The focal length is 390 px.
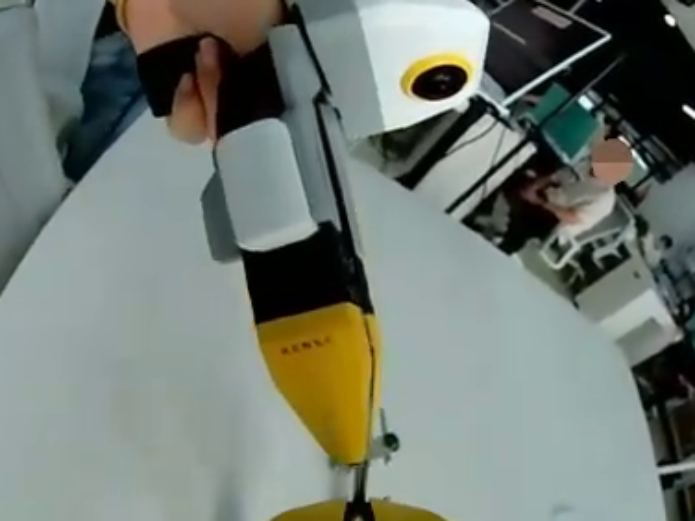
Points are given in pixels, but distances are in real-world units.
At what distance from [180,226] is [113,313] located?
0.338 feet

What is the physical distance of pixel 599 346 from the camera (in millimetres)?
750

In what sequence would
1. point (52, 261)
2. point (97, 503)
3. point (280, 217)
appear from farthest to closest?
point (52, 261) → point (97, 503) → point (280, 217)

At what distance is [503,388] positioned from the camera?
0.426 metres

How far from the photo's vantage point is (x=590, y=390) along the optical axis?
589mm

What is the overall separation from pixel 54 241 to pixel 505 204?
2.459 metres

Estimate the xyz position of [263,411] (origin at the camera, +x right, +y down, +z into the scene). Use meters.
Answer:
(-0.058, 0.102, 0.251)

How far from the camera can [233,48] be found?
0.115m

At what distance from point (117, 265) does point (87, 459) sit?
142 mm

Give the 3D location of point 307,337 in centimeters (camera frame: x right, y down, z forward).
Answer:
(-1.0, 1.8, 9.3)

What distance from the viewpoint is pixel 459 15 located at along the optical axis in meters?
0.109

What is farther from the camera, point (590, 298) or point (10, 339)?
point (590, 298)

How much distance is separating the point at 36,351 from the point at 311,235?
21.4 cm

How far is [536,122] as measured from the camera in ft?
5.343

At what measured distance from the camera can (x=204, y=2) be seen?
11.0cm

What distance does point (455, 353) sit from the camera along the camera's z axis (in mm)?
410

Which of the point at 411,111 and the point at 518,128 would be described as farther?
the point at 518,128
